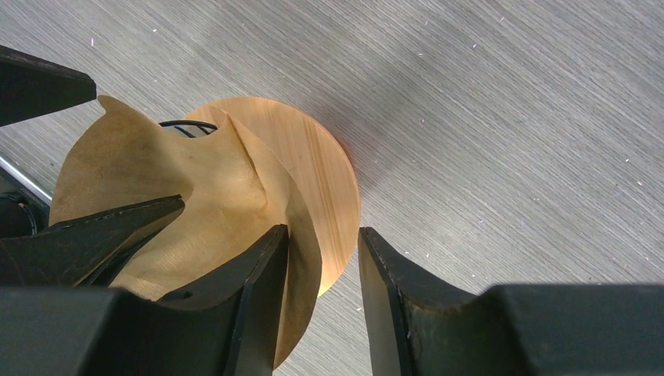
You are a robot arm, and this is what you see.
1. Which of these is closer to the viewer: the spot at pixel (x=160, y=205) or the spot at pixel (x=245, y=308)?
The spot at pixel (x=245, y=308).
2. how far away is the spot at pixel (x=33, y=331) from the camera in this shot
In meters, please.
About 0.031 metres.
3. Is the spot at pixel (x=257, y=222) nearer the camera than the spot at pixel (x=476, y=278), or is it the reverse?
The spot at pixel (x=257, y=222).
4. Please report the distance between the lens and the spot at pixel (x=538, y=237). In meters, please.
About 0.292 metres.
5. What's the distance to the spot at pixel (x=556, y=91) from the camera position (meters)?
About 0.268 metres.
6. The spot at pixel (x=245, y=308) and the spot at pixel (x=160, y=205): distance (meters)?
About 0.083 metres.
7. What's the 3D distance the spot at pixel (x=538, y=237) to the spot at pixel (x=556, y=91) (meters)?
About 0.123 metres.
